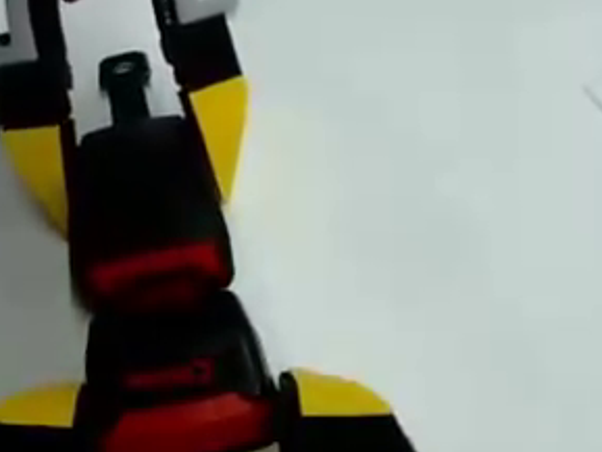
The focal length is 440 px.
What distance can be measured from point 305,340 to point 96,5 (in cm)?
27.8

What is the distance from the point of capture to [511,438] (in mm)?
126

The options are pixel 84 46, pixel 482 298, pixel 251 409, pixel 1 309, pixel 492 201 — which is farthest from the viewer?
pixel 84 46

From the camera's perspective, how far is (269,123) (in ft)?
0.66

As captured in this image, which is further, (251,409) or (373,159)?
(373,159)

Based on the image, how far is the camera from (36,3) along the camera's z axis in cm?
10.8

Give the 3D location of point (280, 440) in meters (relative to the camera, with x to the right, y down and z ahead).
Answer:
(-0.002, 0.056, 0.106)

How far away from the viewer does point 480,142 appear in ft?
0.69

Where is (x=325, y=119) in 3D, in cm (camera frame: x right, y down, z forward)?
(1.3, -4.9, 20.5)

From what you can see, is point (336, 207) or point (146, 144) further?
point (336, 207)

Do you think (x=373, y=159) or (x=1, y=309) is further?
(x=373, y=159)

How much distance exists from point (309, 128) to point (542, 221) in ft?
0.39

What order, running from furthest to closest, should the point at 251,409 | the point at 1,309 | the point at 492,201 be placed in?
1. the point at 492,201
2. the point at 1,309
3. the point at 251,409

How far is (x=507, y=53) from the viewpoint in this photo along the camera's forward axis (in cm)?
27.3

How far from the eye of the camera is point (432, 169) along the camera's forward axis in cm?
19.3

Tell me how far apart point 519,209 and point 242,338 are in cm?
14.1

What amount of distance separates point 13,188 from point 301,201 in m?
0.12

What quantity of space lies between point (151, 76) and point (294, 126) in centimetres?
8.2

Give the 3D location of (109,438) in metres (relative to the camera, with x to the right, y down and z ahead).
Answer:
(-0.043, 0.054, 0.093)

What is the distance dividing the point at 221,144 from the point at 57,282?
78 millimetres

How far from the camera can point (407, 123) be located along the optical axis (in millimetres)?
210

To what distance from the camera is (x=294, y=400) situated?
0.10 meters

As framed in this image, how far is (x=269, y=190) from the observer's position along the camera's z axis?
0.18 metres
